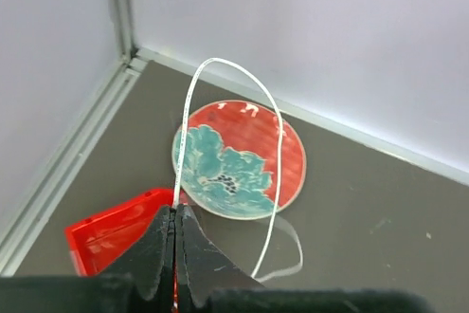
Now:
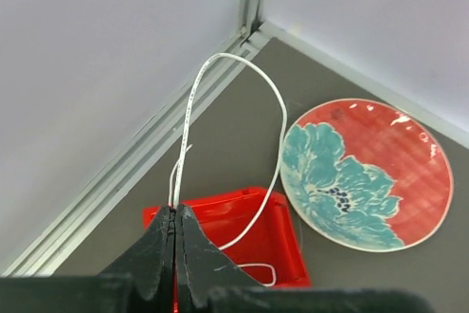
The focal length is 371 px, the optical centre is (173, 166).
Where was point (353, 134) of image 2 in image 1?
[227, 129]
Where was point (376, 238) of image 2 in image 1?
[259, 207]
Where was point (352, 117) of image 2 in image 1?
[224, 115]
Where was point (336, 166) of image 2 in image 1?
[219, 157]
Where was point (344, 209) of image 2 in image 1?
[231, 190]
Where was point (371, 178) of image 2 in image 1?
[247, 161]
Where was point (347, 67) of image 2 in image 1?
[214, 76]
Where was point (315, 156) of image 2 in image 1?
[201, 153]
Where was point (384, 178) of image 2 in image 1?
[256, 159]
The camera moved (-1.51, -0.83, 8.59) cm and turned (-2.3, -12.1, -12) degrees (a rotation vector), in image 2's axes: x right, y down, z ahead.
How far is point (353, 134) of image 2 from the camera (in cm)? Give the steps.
Match in image 1: (227, 129)
Lens distortion: small
Without the rotation = (227, 129) rotated by (2.3, 12.1, 12) degrees = (319, 133)
Disparity in x = 319 − 353 = -34 px
Pixels from centre = 319 − 173 = 146 px
Depth = (focal length × move right − pixels from centre × move ahead) / disparity = (371 × (-1.51) − 146 × 8.59) / (-34) = (-560.21 − 1254.14) / (-34) = -1814.35 / (-34) = 53.4 cm
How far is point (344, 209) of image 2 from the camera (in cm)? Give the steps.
Match in image 1: (231, 190)
Lens distortion: small
Without the rotation = (231, 190) rotated by (2.3, 12.1, 12) degrees = (309, 197)
Disparity in x = 309 − 344 = -35 px
Pixels from centre = 309 − 173 = 136 px
Depth = (focal length × move right − pixels from centre × move ahead) / disparity = (371 × (-1.51) − 136 × 8.59) / (-35) = (-560.21 − 1168.24) / (-35) = -1728.45 / (-35) = 49.4 cm
